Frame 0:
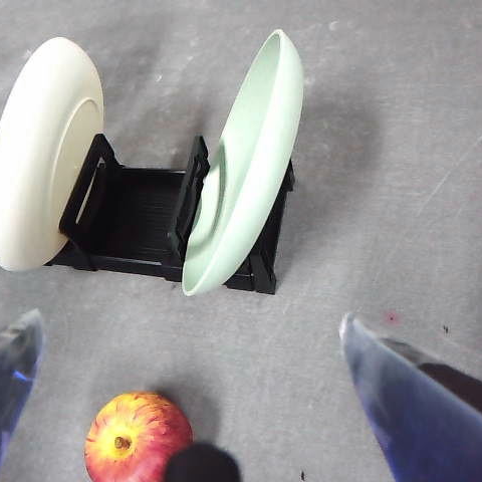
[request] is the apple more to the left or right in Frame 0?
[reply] left
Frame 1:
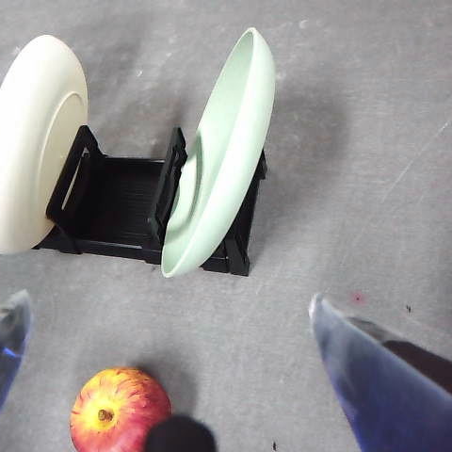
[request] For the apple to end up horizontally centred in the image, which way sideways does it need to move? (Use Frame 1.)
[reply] right
